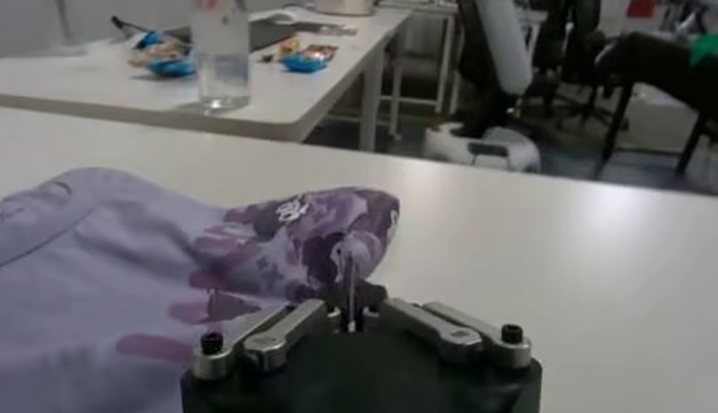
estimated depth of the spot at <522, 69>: 79 inches.
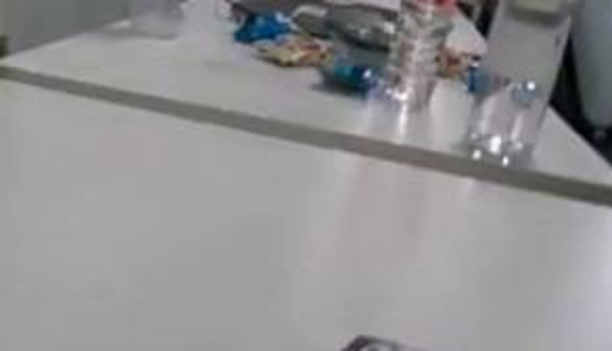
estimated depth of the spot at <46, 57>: 27 inches.
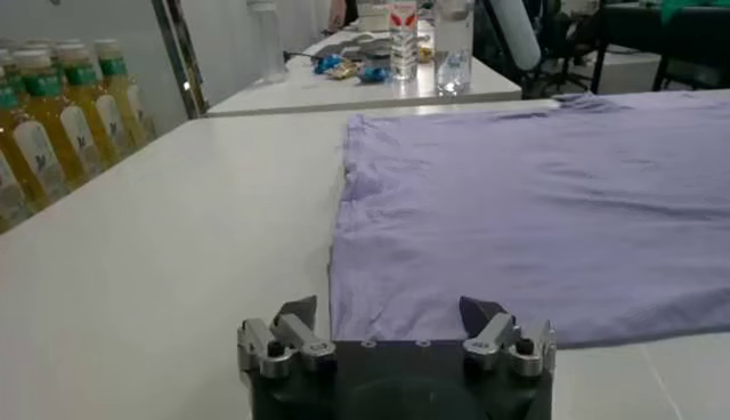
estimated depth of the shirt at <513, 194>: 13 inches.
